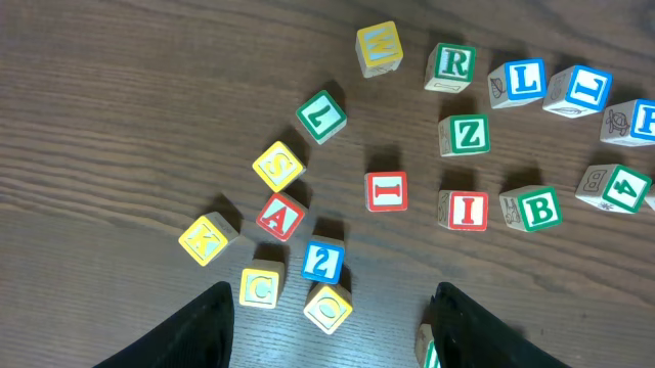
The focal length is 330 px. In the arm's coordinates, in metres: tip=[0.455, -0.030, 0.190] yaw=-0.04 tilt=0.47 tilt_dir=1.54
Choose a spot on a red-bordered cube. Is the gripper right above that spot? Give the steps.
Red-bordered cube: pixel (280, 216)
Where the gripper would land: (329, 226)
Offset right in the image ≈ -0.038 m
Offset up in the image ≈ 0.010 m
Image right, in the arm's axes = (cos(yaw), sin(yaw)) = (cos(-0.04), sin(-0.04)) = (0.999, -0.040)
Image up, in the arm's axes = (-sin(yaw), cos(yaw)) = (0.040, 0.999)
Move = offset right × image right + offset up × image up = -0.038 × (0.999, -0.040) + 0.010 × (0.040, 0.999) = (-0.038, 0.012) m
New position = tip + move = (0.455, -0.030) + (-0.038, 0.012) = (0.417, -0.018) m
Length of the move = √((-0.038)² + 0.012²) = 0.040 m
Lined up (within 0.02 m)? 0.040 ≥ 0.02, so no
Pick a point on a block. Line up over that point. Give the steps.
Block: pixel (580, 85)
Where the gripper would land: (329, 226)
Offset right in the image ≈ 0.193 m
Offset up in the image ≈ 0.114 m
Image right, in the arm's axes = (cos(yaw), sin(yaw)) = (cos(-0.04), sin(-0.04)) = (0.999, -0.040)
Image up, in the arm's axes = (-sin(yaw), cos(yaw)) = (0.040, 0.999)
Move = offset right × image right + offset up × image up = 0.193 × (0.999, -0.040) + 0.114 × (0.040, 0.999) = (0.197, 0.106) m
New position = tip + move = (0.455, -0.030) + (0.197, 0.106) = (0.652, 0.076) m
Length of the move = √(0.197² + 0.106²) = 0.224 m
Lined up before moving (within 0.02 m)? 0.224 ≥ 0.02, so no
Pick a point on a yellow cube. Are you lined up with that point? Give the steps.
Yellow cube: pixel (278, 167)
Where the gripper would land: (329, 226)
Offset right in the image ≈ -0.041 m
Offset up in the image ≈ 0.049 m
Image right, in the arm's axes = (cos(yaw), sin(yaw)) = (cos(-0.04), sin(-0.04)) = (0.999, -0.040)
Image up, in the arm's axes = (-sin(yaw), cos(yaw)) = (0.040, 0.999)
Move = offset right × image right + offset up × image up = -0.041 × (0.999, -0.040) + 0.049 × (0.040, 0.999) = (-0.039, 0.051) m
New position = tip + move = (0.455, -0.030) + (-0.039, 0.051) = (0.416, 0.021) m
Length of the move = √((-0.039)² + 0.051²) = 0.064 m
Lined up (within 0.02 m)? 0.064 ≥ 0.02, so no
